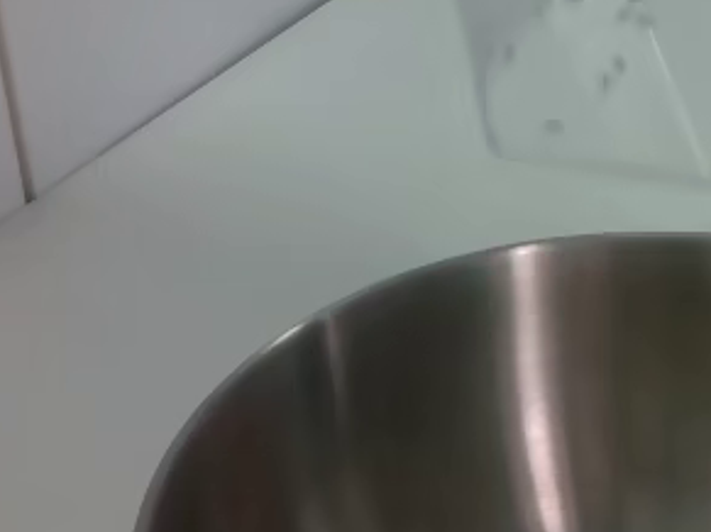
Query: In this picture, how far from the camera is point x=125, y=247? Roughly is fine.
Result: 57 centimetres
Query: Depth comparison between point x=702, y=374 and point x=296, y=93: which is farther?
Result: point x=296, y=93
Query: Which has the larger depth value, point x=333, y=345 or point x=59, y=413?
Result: point x=59, y=413
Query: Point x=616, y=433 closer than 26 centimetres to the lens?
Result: no
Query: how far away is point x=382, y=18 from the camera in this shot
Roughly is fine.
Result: 77 centimetres
